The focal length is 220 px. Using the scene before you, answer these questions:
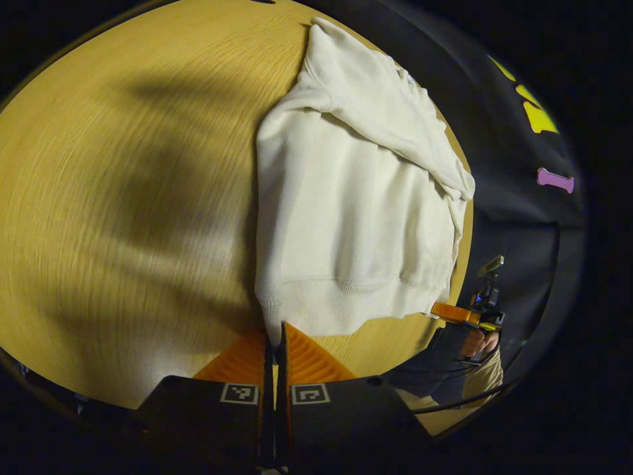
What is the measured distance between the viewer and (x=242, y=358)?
91 mm

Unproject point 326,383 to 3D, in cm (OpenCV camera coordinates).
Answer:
(0.8, 6.7, 6.7)

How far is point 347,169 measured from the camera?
0.182 m

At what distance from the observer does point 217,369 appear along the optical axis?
2.95 inches

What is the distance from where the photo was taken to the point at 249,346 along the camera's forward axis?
0.107 metres

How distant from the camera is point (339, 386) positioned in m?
0.065

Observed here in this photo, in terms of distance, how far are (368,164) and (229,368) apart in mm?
208

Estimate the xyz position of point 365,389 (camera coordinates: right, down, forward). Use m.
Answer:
(0.023, 0.067, 0.062)

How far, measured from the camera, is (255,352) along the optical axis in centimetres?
10.1

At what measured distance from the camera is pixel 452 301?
2.523 ft

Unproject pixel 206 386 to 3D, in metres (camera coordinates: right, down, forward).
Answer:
(-0.039, 0.066, 0.053)

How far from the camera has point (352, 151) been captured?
0.184m

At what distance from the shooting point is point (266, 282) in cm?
14.0
